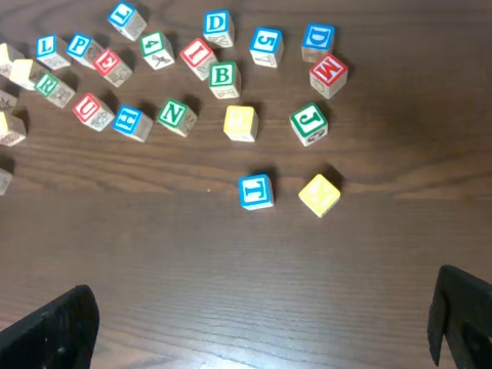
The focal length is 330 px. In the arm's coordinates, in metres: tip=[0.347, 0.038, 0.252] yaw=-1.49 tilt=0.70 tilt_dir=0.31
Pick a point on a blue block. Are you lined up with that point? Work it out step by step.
Blue block: pixel (254, 186)
Spot straight below the gripper: (304, 278)
Offset right in the image ≈ -0.046 m
Offset up in the image ≈ 0.091 m
Image right, in the arm's axes = (cos(yaw), sin(yaw)) = (cos(-1.49), sin(-1.49)) = (0.081, -0.997)
Image up, in the arm's axes = (-sin(yaw), cos(yaw)) = (0.997, 0.081)
Move = offset right × image right + offset up × image up = -0.046 × (0.081, -0.997) + 0.091 × (0.997, 0.081) = (0.087, 0.053) m
New position = tip + move = (0.347, 0.038) + (0.087, 0.053) = (0.434, 0.091) m
Length of the move = √(0.087² + 0.053²) = 0.102 m
Lined up (within 0.02 m)? 0.102 ≥ 0.02, so no
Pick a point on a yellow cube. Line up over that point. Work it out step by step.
Yellow cube: pixel (318, 195)
Spot straight below the gripper: (304, 278)
Offset right in the image ≈ 0.018 m
Offset up in the image ≈ 0.080 m
Image right, in the arm's axes = (cos(yaw), sin(yaw)) = (cos(-1.49), sin(-1.49)) = (0.081, -0.997)
Image up, in the arm's axes = (-sin(yaw), cos(yaw)) = (0.997, 0.081)
Move = offset right × image right + offset up × image up = 0.018 × (0.081, -0.997) + 0.080 × (0.997, 0.081) = (0.081, -0.011) m
New position = tip + move = (0.347, 0.038) + (0.081, -0.011) = (0.428, 0.027) m
Length of the move = √(0.081² + (-0.011)²) = 0.082 m
Lined up to begin with (within 0.02 m)? 0.082 ≥ 0.02, so no
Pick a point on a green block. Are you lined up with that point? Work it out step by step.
Green block: pixel (222, 70)
Spot straight below the gripper: (304, 278)
Offset right in the image ≈ -0.082 m
Offset up in the image ≈ 0.225 m
Image right, in the arm's axes = (cos(yaw), sin(yaw)) = (cos(-1.49), sin(-1.49)) = (0.081, -0.997)
Image up, in the arm's axes = (-sin(yaw), cos(yaw)) = (0.997, 0.081)
Move = offset right × image right + offset up × image up = -0.082 × (0.081, -0.997) + 0.225 × (0.997, 0.081) = (0.218, 0.100) m
New position = tip + move = (0.347, 0.038) + (0.218, 0.100) = (0.565, 0.138) m
Length of the move = √(0.218² + 0.100²) = 0.240 m
Lined up (within 0.02 m)? 0.240 ≥ 0.02, so no
